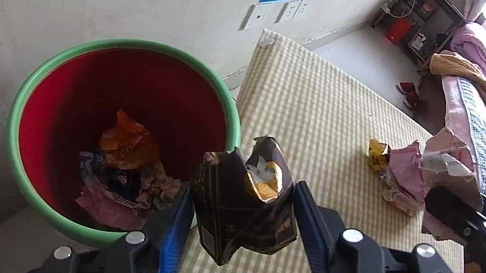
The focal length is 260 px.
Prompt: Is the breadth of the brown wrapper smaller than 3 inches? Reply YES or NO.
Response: YES

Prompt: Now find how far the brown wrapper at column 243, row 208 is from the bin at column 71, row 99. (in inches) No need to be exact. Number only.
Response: 12

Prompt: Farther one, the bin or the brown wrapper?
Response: bin

